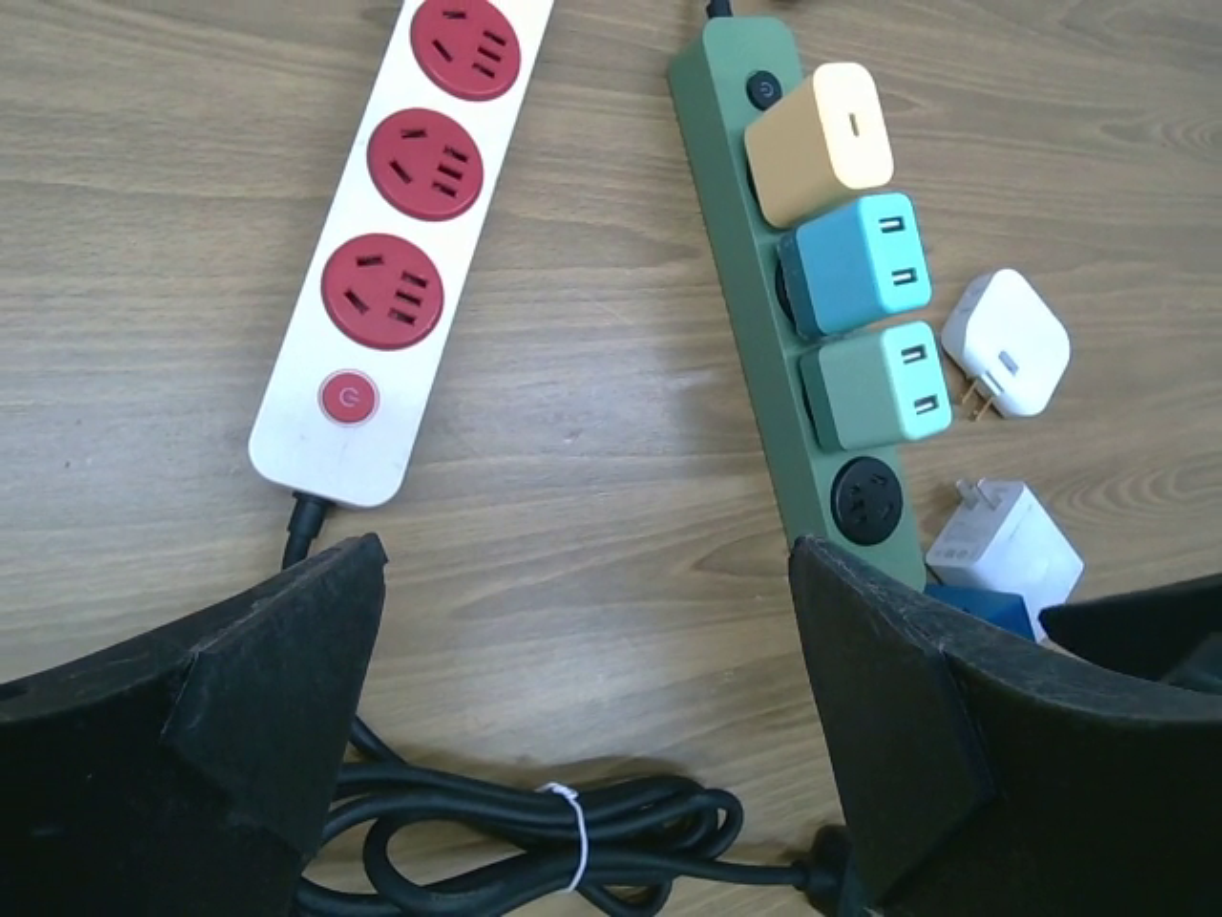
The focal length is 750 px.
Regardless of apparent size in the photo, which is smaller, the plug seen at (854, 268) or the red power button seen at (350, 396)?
red power button
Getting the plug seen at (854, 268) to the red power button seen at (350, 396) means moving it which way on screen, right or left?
left
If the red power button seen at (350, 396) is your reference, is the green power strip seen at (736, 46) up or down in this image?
up
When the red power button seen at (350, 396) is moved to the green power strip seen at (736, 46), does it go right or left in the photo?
right
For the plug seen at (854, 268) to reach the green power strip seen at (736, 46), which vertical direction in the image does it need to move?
up
